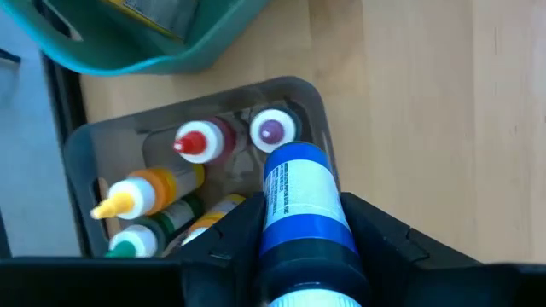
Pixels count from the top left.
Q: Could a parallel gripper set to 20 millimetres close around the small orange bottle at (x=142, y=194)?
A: no
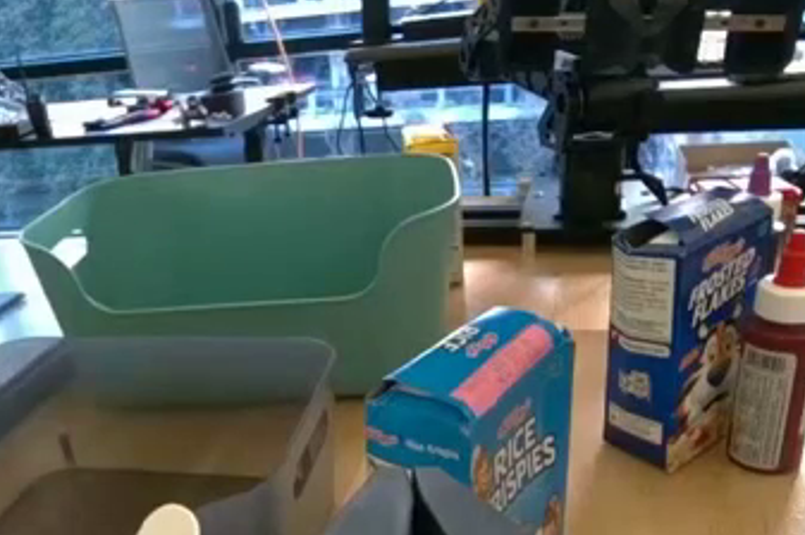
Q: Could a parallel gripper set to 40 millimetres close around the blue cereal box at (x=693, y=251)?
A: no
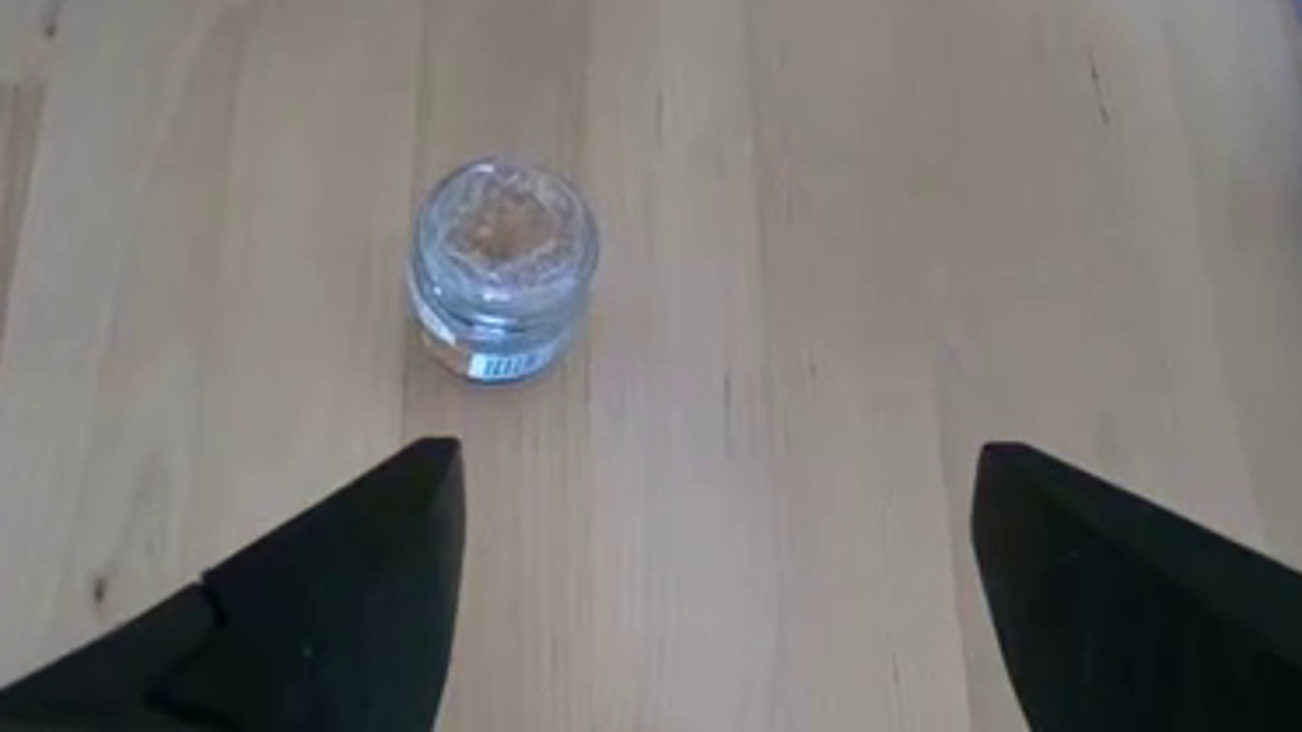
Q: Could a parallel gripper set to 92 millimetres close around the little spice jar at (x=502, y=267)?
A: yes
